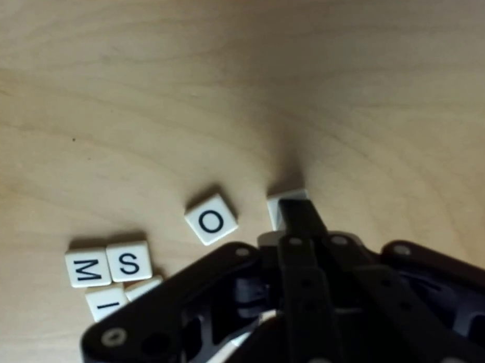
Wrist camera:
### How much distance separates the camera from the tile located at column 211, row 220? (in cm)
The range from the camera to the tile located at column 211, row 220 is 17.2 cm.

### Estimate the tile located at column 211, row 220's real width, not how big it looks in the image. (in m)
The tile located at column 211, row 220 has a width of 0.019 m.

